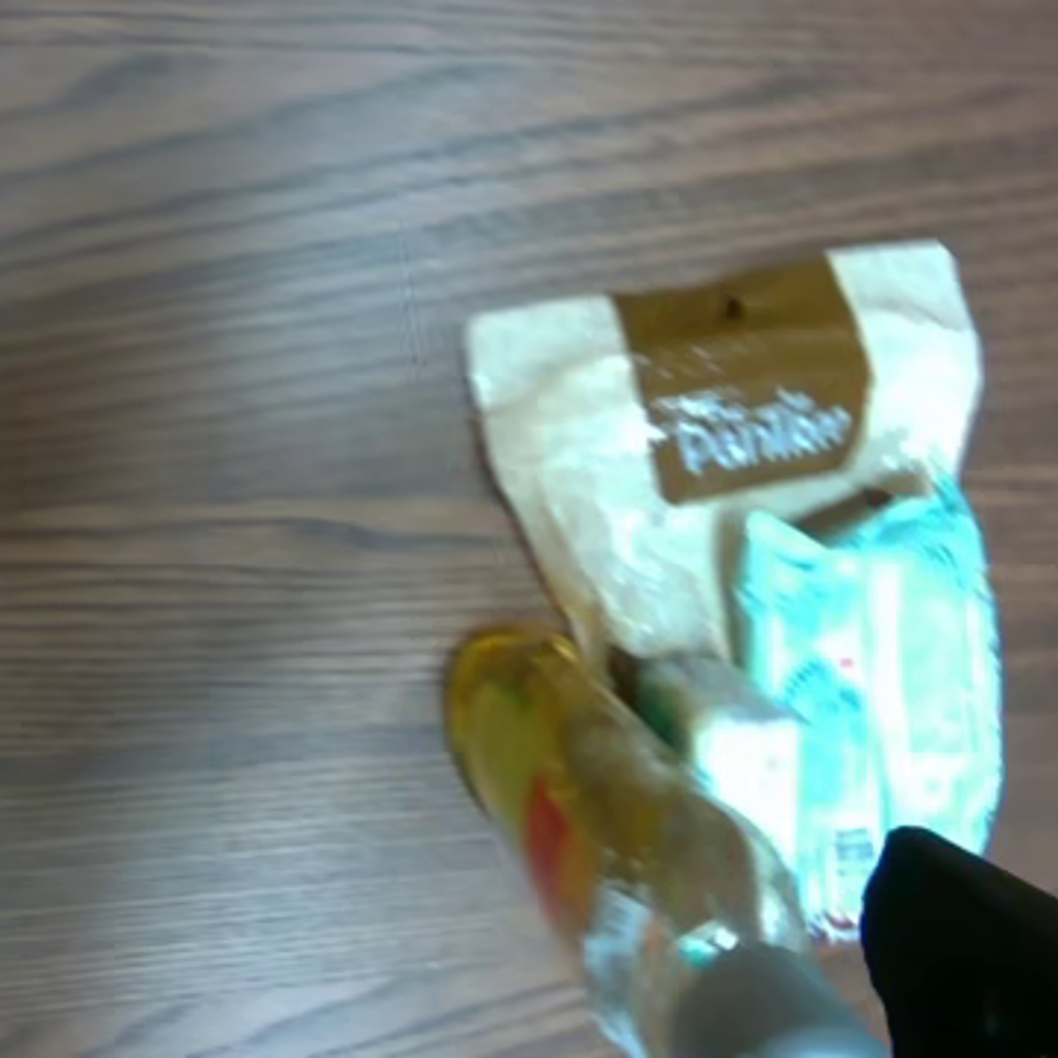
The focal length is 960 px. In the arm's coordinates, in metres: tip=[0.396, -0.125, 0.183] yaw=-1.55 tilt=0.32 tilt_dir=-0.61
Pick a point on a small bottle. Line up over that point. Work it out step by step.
Small bottle: pixel (662, 880)
Going straight down, the gripper lands at: (271, 517)
Offset right in the image ≈ 0.064 m
Offset up in the image ≈ -0.047 m
Image right, in the arm's axes = (cos(yaw), sin(yaw)) = (cos(-1.55), sin(-1.55)) = (0.021, -1.000)
Image up, in the arm's axes = (-sin(yaw), cos(yaw)) = (1.000, 0.021)
Move = offset right × image right + offset up × image up = 0.064 × (0.021, -1.000) + (-0.047) × (1.000, 0.021) = (-0.046, -0.065) m
Target = tip + move = (0.396, -0.125) + (-0.046, -0.065) = (0.350, -0.190) m
Distance to move = √((-0.046)² + (-0.065)²) = 0.080 m
Already lined up (within 0.02 m)? 0.080 ≥ 0.02, so no
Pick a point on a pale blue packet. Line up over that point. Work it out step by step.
Pale blue packet: pixel (871, 615)
Going straight down, the gripper lands at: (271, 517)
Offset right in the image ≈ 0.162 m
Offset up in the image ≈ -0.022 m
Image right, in the arm's axes = (cos(yaw), sin(yaw)) = (cos(-1.55), sin(-1.55)) = (0.021, -1.000)
Image up, in the arm's axes = (-sin(yaw), cos(yaw)) = (1.000, 0.021)
Move = offset right × image right + offset up × image up = 0.162 × (0.021, -1.000) + (-0.022) × (1.000, 0.021) = (-0.019, -0.162) m
Target = tip + move = (0.396, -0.125) + (-0.019, -0.162) = (0.377, -0.287) m
Distance to move = √((-0.019)² + (-0.162)²) = 0.163 m
Already lined up (within 0.02 m)? 0.163 ≥ 0.02, so no
